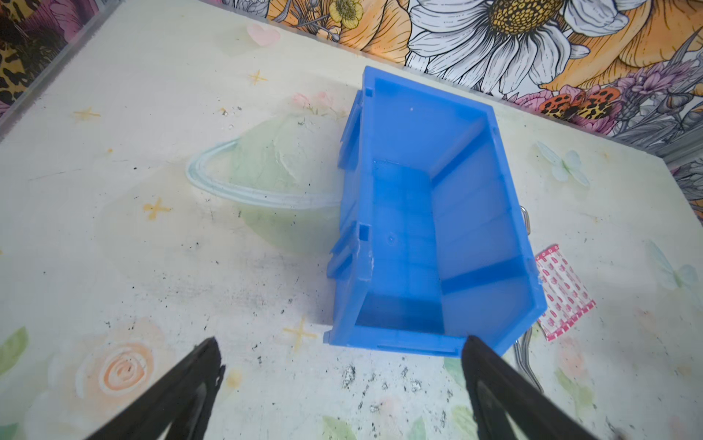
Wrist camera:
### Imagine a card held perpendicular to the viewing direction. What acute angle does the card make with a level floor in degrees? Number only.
30

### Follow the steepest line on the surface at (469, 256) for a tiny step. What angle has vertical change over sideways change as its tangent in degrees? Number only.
86

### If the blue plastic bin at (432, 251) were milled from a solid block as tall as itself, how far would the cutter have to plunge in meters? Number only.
0.112

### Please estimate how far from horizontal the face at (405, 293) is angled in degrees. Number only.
2

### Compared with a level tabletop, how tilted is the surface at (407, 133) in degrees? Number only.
84

